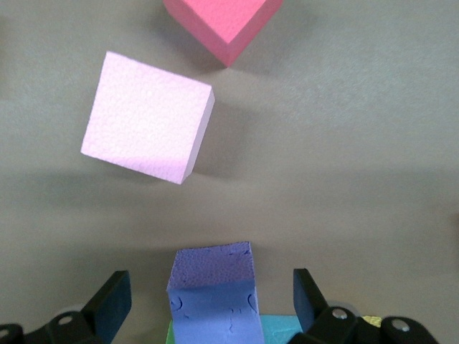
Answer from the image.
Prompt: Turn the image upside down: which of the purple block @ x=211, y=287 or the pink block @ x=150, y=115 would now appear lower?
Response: The pink block

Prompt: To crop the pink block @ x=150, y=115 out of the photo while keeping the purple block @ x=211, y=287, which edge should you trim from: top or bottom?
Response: Top

